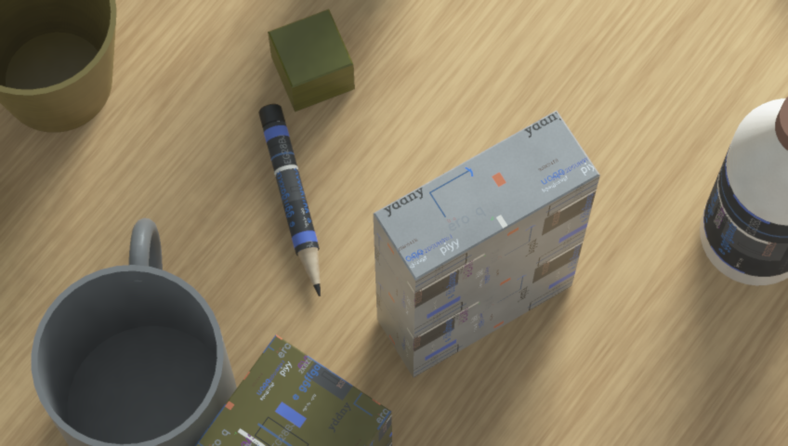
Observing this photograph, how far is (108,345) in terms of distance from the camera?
3.555ft

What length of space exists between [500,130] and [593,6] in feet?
0.295

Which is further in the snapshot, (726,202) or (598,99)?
(598,99)

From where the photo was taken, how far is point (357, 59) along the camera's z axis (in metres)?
1.141

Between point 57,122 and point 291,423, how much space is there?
0.224 m

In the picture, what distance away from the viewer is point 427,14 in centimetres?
115.0

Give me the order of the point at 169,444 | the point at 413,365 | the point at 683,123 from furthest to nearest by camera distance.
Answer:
the point at 683,123, the point at 413,365, the point at 169,444

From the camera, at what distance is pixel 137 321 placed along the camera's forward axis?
1.078m

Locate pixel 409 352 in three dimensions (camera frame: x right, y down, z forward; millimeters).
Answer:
(8, 65, 1049)

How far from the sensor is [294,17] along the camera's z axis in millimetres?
1149

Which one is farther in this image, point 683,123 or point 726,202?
point 683,123

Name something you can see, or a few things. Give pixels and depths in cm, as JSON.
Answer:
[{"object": "mug", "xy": [132, 355], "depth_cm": 108.2}, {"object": "marker", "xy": [291, 190], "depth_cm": 110.2}]

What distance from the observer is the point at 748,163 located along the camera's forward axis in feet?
3.248

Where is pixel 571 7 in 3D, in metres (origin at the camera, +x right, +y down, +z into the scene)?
(0.097, -0.118, 1.151)

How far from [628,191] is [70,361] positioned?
1.007 ft

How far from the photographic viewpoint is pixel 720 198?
3.410ft

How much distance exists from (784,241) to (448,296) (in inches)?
6.92

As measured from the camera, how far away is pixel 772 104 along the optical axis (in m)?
1.001
